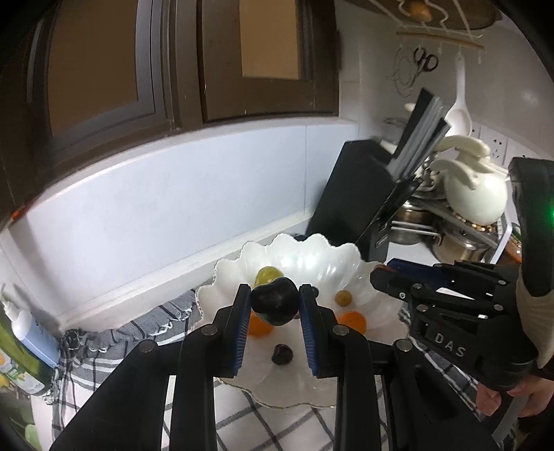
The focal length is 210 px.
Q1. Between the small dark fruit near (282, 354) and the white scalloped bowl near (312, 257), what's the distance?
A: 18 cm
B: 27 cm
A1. A

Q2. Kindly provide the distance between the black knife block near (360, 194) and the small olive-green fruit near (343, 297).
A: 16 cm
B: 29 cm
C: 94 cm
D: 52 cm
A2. A

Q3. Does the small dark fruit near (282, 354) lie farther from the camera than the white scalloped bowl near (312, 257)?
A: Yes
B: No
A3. B

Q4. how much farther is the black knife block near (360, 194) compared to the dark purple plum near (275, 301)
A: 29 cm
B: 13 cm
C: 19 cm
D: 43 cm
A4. C

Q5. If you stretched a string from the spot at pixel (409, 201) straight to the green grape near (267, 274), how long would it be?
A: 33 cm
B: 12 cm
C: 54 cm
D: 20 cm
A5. A

